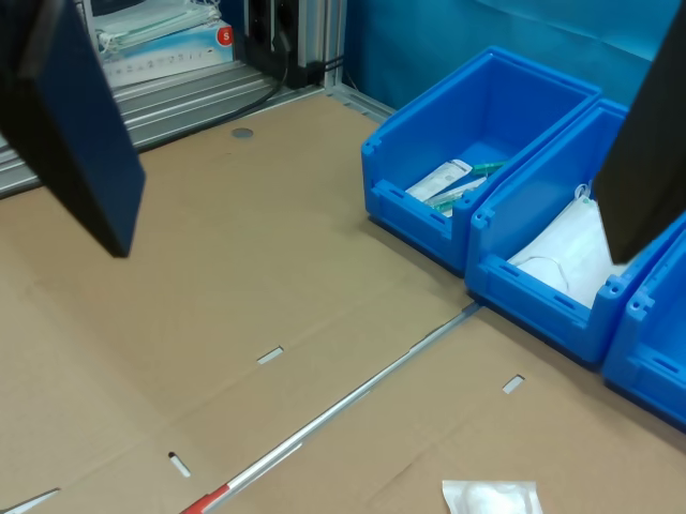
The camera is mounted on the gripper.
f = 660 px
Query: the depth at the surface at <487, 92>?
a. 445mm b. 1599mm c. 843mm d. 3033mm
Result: c
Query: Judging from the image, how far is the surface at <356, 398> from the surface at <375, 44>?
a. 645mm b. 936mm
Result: a
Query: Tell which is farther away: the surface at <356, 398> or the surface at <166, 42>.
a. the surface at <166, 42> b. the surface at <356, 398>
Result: a
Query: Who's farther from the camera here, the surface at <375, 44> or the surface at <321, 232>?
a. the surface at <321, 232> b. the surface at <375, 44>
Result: b
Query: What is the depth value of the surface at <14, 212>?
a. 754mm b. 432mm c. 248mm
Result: a
